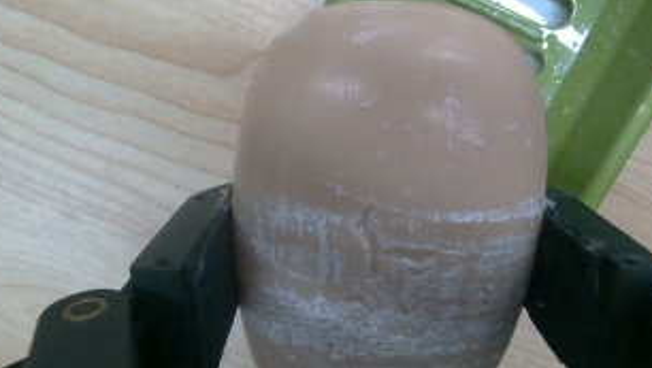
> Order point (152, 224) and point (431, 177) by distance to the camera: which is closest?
The nearer one is point (431, 177).
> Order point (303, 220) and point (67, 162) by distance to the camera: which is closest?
The nearer one is point (303, 220).
